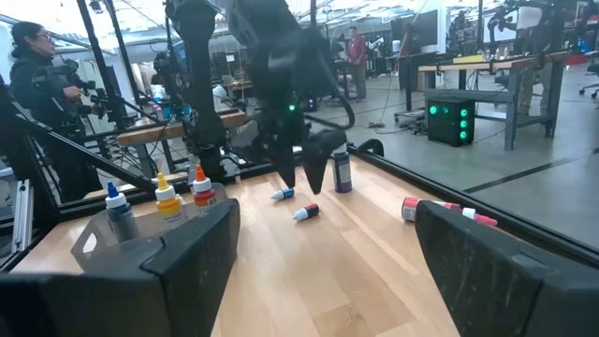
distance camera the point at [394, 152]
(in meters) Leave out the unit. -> 3.153
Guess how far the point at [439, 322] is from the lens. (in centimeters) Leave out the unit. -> 28.8
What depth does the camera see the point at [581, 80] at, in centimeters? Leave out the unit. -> 436.3
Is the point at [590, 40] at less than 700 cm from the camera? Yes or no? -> Yes
